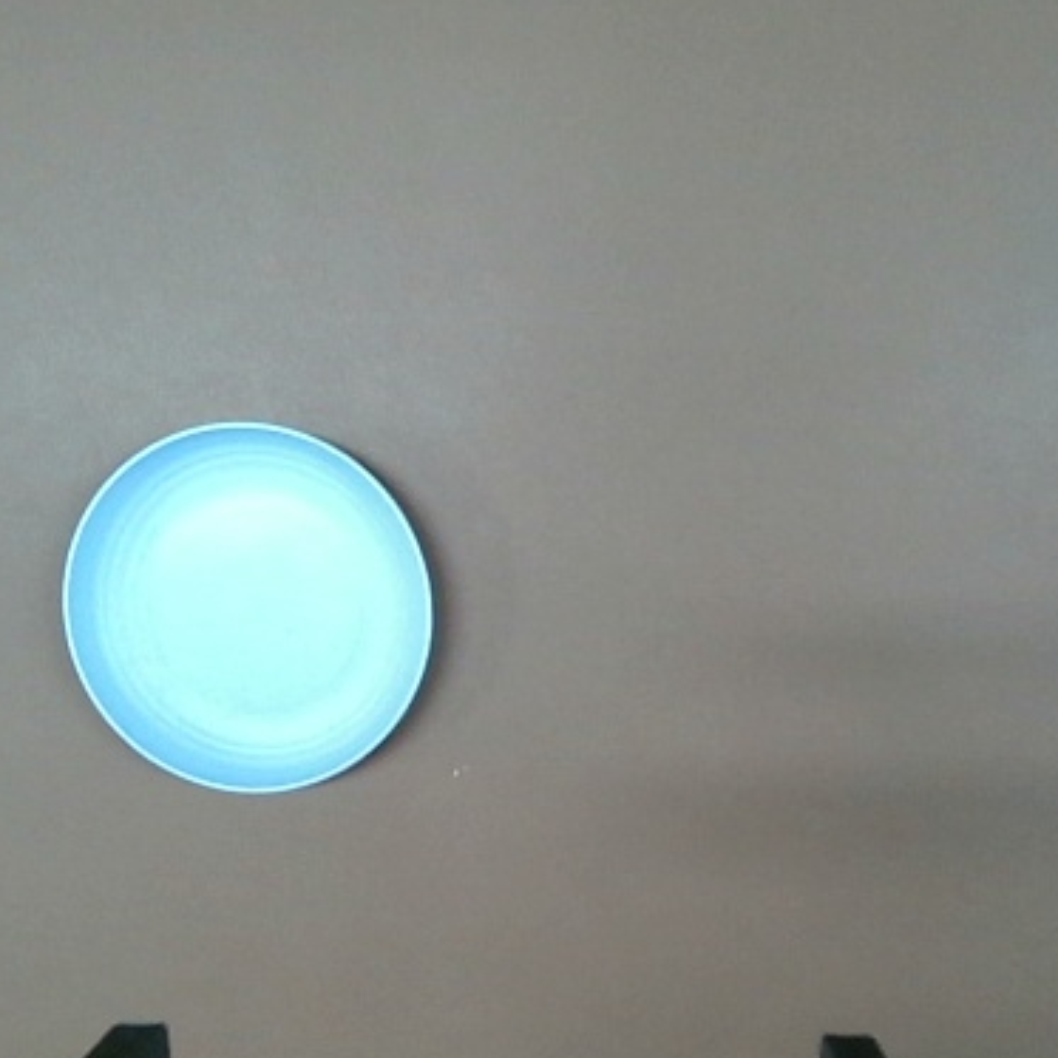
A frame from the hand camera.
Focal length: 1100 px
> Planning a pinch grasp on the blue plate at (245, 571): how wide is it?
Approximately 19.9 cm
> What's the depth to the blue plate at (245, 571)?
Approximately 60.6 cm
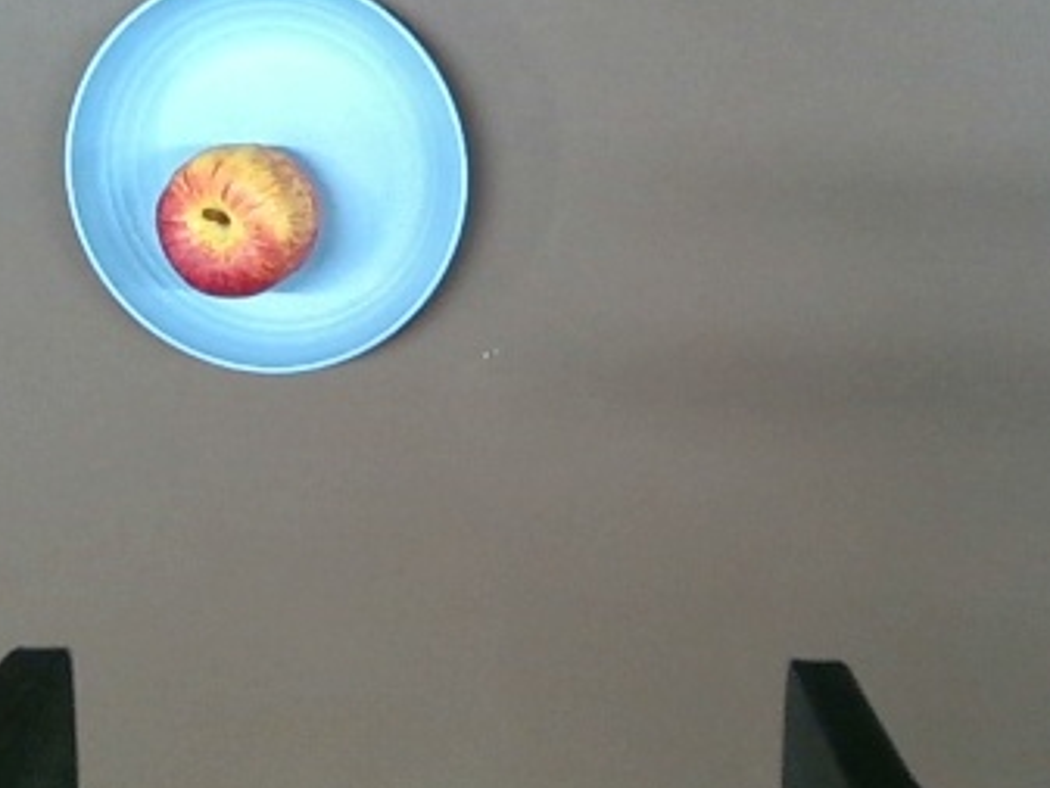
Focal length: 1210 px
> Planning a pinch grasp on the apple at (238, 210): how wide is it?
Approximately 7.5 cm
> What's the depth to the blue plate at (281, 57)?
Approximately 60.0 cm
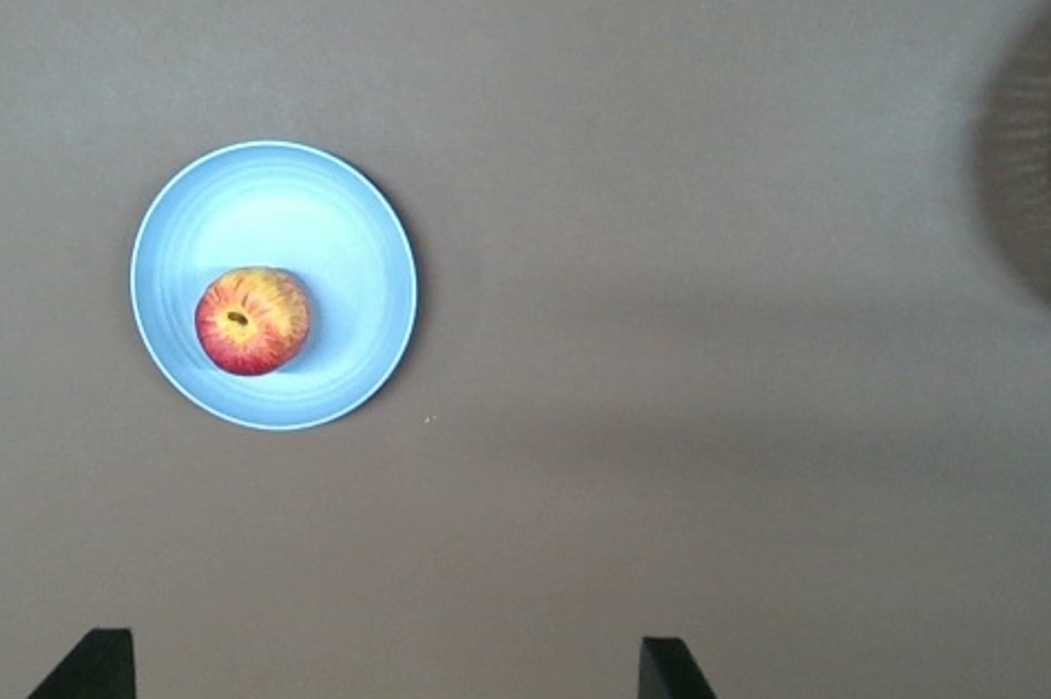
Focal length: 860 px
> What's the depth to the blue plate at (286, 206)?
Approximately 59.9 cm
